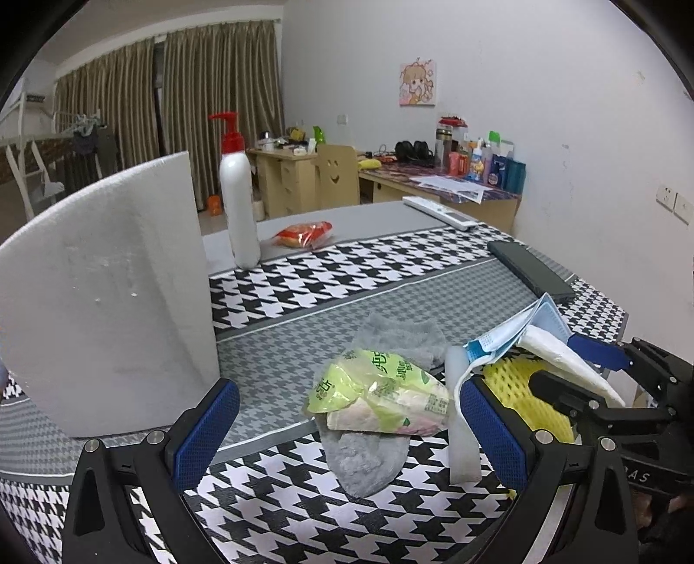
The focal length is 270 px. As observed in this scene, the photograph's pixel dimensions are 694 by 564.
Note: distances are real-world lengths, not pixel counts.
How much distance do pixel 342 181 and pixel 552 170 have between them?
928 millimetres

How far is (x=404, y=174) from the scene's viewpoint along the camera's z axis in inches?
37.47

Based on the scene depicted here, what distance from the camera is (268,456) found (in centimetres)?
14.2

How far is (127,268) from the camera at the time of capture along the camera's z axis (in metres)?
0.086

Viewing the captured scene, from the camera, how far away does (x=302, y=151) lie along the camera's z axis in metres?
1.586

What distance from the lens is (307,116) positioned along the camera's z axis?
2.408 meters

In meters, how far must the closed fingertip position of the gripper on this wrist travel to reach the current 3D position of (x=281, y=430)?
0.073

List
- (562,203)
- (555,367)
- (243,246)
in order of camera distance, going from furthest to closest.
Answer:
(562,203) → (243,246) → (555,367)

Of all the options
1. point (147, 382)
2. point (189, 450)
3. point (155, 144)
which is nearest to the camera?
point (189, 450)

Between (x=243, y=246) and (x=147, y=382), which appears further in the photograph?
(x=243, y=246)

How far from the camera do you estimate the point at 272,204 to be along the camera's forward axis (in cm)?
245.4

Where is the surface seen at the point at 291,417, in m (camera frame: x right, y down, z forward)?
(-0.039, 0.079, 0.167)

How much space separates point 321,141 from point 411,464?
2690mm

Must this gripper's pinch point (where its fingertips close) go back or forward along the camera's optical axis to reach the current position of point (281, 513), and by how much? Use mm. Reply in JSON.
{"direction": "back", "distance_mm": 18}

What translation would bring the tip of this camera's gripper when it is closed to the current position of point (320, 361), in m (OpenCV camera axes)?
(-0.023, 0.013, 0.080)

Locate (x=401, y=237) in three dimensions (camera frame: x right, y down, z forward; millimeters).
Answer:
(83, -103, 415)

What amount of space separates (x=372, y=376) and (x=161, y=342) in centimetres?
11.5

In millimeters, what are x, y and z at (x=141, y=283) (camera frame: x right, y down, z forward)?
(-93, -8, 93)

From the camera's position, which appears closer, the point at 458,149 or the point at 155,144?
the point at 458,149

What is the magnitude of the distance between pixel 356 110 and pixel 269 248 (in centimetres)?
193.7

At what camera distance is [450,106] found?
1047 mm

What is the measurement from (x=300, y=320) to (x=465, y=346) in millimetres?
154

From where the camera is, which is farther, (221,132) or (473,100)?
(221,132)

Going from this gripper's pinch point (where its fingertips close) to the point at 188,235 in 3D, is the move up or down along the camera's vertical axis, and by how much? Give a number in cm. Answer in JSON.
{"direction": "up", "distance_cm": 8.6}

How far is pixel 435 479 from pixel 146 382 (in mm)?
183

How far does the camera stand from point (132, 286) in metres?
0.091

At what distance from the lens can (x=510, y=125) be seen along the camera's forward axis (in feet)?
2.717
